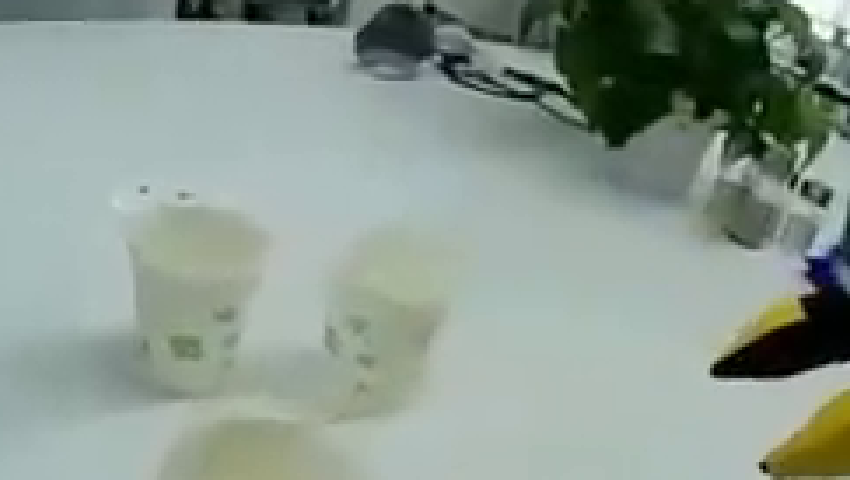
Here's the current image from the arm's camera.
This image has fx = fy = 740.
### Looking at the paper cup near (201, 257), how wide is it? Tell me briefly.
Around 2.3 inches across.

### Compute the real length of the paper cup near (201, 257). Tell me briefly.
4.1 inches end to end.

